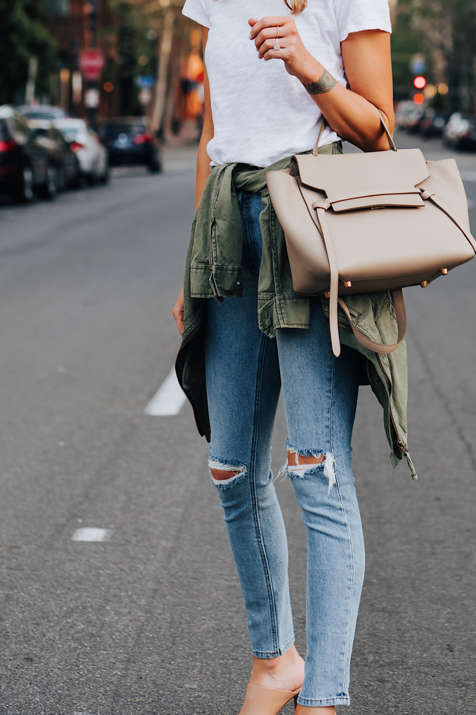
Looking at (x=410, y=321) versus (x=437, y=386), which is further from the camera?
(x=410, y=321)

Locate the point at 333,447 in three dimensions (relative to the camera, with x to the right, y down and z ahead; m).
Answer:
(0.20, 0.19, 2.99)

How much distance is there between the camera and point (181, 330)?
10.6 ft

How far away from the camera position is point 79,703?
11.9 ft

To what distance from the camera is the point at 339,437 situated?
9.82 feet

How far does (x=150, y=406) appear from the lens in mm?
7574

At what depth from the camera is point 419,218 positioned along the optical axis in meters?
2.86

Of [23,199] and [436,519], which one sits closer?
[436,519]

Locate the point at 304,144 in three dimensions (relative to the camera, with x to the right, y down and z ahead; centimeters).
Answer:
(14, -45, 298)

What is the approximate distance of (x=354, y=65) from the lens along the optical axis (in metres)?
2.95

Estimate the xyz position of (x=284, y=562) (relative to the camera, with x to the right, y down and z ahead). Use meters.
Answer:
(0.11, 0.48, 3.36)

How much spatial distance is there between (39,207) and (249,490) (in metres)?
22.3

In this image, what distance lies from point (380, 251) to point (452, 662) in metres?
1.60

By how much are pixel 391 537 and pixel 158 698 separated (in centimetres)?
171

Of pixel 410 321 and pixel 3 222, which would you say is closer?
pixel 410 321

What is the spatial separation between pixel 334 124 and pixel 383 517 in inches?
110

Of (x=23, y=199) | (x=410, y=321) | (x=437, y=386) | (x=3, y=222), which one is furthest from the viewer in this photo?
(x=23, y=199)

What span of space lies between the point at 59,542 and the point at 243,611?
99cm

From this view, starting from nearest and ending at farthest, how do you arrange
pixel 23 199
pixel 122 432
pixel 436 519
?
pixel 436 519, pixel 122 432, pixel 23 199

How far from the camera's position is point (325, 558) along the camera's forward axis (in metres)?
3.02

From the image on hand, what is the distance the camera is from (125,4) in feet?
200

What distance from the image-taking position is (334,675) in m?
3.02

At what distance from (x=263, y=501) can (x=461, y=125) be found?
198 ft
